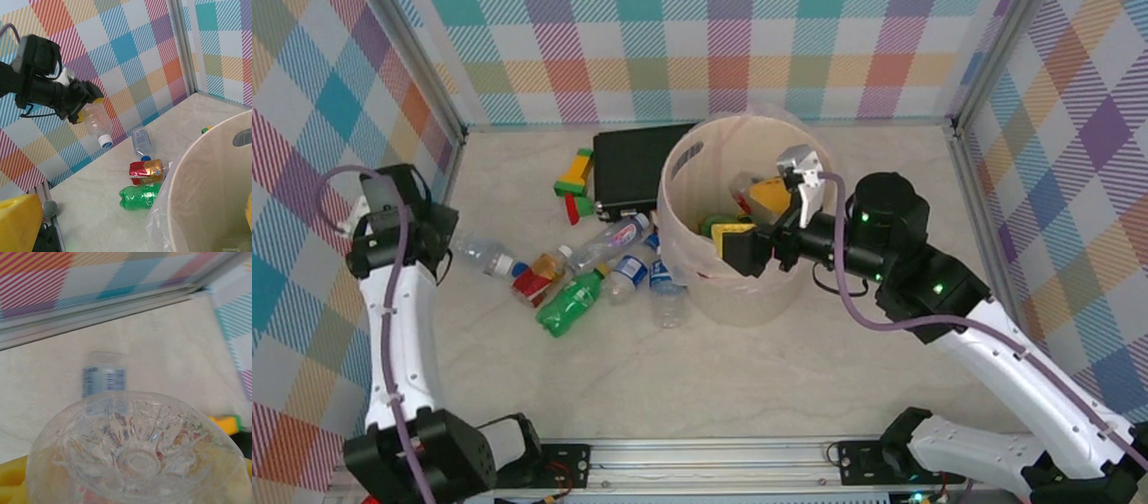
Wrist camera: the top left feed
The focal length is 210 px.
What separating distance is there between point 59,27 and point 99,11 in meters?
0.137

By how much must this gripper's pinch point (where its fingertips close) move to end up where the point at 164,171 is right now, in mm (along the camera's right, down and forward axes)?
(102, 95, 486)

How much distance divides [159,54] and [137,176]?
0.498 metres

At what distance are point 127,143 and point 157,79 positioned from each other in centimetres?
29.7

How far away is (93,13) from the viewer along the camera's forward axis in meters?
0.651

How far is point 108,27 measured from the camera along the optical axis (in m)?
0.686

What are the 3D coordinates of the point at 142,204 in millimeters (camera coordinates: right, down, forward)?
(42, 197, 510)

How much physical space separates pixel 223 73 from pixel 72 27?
550mm

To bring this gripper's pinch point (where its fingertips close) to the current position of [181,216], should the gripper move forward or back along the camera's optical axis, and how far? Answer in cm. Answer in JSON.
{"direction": "forward", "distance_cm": 12.5}

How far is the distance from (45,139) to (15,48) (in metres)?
0.300

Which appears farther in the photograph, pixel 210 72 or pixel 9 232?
pixel 210 72

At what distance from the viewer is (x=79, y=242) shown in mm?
534

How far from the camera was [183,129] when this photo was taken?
72.6 cm

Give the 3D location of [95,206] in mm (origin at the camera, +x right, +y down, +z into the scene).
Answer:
(-89, 234, 607)

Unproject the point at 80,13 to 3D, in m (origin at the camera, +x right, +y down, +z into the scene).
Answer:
(-0.137, -0.341, 0.636)

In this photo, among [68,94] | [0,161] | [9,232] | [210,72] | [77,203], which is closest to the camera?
[9,232]

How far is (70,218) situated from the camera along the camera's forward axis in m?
0.607

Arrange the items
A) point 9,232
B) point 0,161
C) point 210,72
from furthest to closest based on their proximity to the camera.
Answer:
point 210,72, point 0,161, point 9,232

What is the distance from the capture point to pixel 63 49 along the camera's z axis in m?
0.651

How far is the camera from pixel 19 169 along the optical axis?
728 millimetres

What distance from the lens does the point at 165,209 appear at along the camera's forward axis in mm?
187

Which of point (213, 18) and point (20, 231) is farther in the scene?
point (213, 18)

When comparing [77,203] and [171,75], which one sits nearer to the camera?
[77,203]

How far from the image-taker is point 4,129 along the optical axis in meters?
0.660

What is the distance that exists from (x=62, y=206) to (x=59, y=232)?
89 mm

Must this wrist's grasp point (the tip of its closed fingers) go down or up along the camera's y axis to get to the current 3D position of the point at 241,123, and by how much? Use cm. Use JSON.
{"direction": "up", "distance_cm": 3.8}

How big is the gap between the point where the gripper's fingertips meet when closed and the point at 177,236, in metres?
0.099
